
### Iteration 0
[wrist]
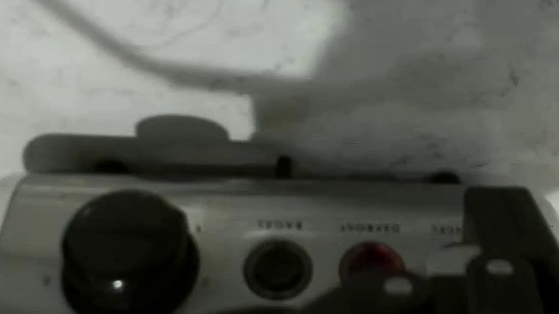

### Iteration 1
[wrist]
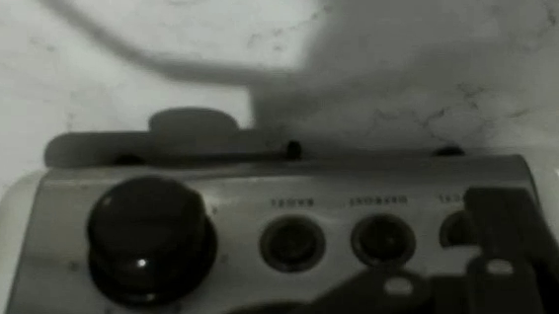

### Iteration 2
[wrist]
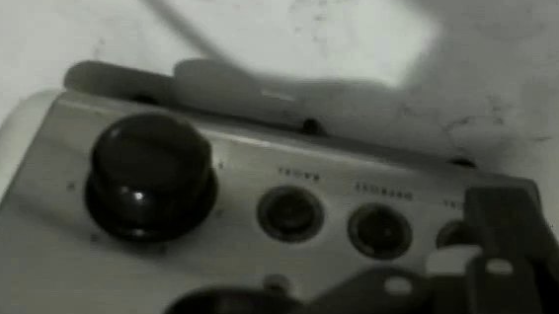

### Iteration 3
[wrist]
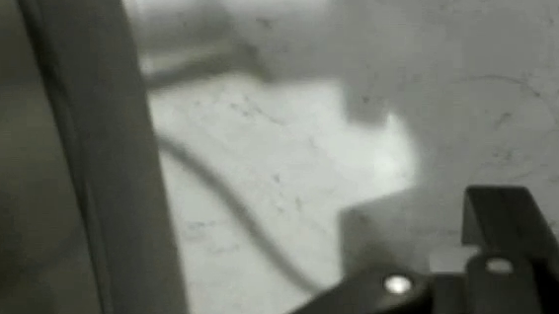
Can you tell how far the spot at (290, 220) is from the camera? approx. 9.0 inches
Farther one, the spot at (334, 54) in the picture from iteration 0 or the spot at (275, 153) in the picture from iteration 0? the spot at (275, 153) in the picture from iteration 0
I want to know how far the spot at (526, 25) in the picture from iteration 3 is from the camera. approx. 7.1 inches
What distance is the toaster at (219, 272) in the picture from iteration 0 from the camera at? approx. 6.8 inches
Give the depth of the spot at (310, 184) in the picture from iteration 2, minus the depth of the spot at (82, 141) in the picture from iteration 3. -1.5 inches
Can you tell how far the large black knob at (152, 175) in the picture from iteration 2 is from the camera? approx. 6.6 inches
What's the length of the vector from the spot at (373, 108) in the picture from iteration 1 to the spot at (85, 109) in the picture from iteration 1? approx. 3.1 inches
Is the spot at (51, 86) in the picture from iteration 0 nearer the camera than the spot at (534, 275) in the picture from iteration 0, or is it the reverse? the spot at (534, 275) in the picture from iteration 0
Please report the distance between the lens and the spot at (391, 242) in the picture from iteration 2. approx. 7.2 inches
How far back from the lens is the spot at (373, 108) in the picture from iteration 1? approx. 8.1 inches
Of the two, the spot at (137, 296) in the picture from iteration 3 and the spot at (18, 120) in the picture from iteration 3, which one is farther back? the spot at (137, 296) in the picture from iteration 3
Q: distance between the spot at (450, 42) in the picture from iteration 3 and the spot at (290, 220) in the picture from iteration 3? approx. 3.0 inches
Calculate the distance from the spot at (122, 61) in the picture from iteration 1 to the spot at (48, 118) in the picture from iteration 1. approx. 1.3 inches
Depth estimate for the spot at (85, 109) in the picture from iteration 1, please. approx. 8.1 inches
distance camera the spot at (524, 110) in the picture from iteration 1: approx. 8.2 inches
